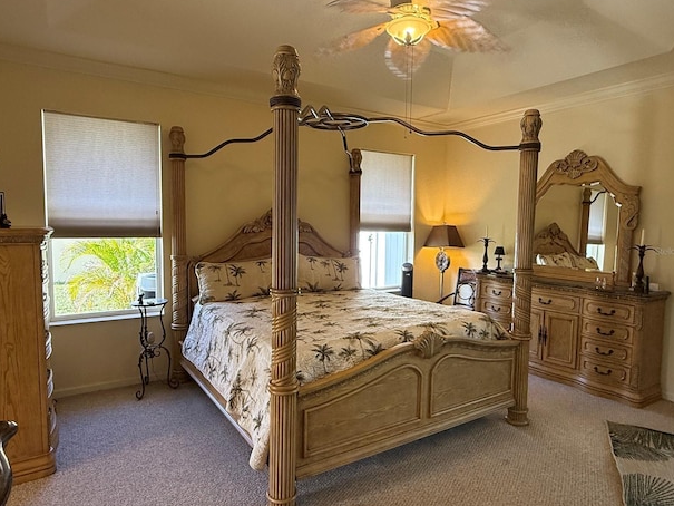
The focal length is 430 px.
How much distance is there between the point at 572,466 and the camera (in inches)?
100

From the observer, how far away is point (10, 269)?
7.56ft

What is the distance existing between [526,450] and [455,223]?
317 centimetres

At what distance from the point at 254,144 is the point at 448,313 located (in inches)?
96.7

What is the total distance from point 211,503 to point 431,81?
3793mm

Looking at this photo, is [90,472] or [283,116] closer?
[283,116]

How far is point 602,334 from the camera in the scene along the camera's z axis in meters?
3.56

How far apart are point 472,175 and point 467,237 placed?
757 millimetres

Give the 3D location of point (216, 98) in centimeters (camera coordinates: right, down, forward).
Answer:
(-111, -143, 399)

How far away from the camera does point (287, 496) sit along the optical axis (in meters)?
2.07

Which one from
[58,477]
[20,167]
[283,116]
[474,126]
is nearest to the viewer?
[283,116]

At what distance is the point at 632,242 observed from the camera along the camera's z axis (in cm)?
370

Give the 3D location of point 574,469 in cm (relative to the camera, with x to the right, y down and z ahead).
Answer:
(139, 127, 251)

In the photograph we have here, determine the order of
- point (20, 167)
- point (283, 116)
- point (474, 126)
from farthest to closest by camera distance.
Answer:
point (474, 126)
point (20, 167)
point (283, 116)

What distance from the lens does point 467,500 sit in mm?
2233

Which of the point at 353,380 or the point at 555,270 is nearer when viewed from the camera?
the point at 353,380

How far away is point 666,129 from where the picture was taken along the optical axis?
354 cm

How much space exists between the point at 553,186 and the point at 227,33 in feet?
11.0

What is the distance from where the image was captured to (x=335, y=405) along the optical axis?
7.38 ft

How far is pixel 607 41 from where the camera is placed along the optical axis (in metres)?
3.10

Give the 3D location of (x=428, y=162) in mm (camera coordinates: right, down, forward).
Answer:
(1146, -1139, 5378)

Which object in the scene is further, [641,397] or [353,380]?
[641,397]

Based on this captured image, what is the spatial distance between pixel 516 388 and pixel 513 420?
0.24 m
